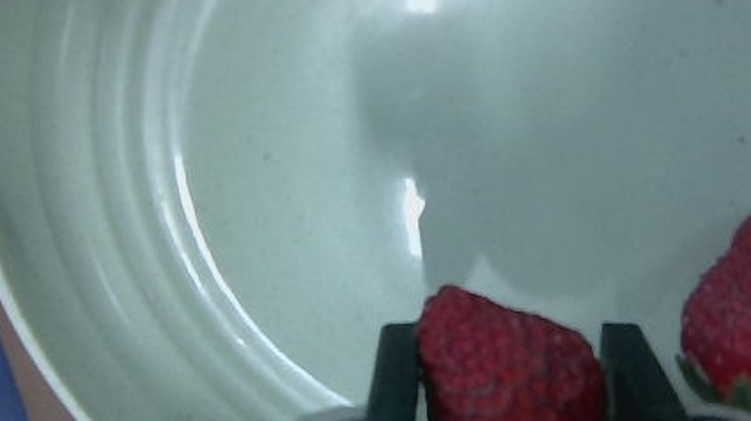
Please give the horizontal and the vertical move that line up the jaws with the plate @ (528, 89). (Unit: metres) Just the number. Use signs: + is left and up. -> -0.002, +0.055
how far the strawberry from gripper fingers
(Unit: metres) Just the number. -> 0.029
